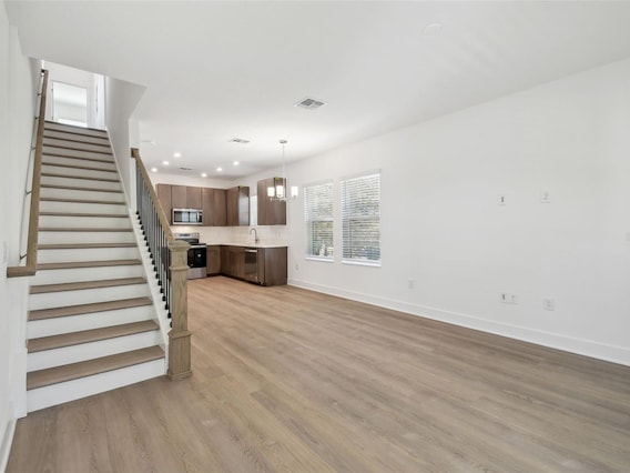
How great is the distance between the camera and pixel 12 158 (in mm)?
2404

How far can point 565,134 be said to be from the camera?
3200 mm

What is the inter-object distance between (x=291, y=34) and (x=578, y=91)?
2823 mm

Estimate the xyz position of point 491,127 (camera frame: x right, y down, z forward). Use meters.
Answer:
(2.04, -1.26, 3.71)

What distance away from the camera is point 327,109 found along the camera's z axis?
3852mm

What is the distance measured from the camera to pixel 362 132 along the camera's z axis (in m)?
4.81

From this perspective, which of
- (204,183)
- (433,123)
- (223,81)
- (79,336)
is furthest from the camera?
(204,183)

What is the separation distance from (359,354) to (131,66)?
3.42 metres

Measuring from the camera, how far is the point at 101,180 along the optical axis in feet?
15.1

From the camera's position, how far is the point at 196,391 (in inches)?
95.6

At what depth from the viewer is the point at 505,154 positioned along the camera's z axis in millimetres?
3619

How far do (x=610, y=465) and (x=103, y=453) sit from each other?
274 cm

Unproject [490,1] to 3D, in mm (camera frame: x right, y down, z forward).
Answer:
(1156, -1545, 2114)

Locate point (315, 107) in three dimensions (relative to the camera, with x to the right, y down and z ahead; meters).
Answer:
(0.00, -1.53, 3.77)

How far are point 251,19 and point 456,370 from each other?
321cm

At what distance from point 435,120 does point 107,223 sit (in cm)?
446

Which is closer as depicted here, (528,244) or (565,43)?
(565,43)

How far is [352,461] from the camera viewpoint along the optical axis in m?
1.71

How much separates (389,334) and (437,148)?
249 centimetres

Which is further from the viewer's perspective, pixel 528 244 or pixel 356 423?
pixel 528 244

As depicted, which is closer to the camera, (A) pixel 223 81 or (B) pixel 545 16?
(B) pixel 545 16

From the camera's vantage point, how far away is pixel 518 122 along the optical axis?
350 cm

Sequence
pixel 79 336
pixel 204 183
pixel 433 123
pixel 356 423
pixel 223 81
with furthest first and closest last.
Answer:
pixel 204 183 > pixel 433 123 > pixel 223 81 > pixel 79 336 > pixel 356 423
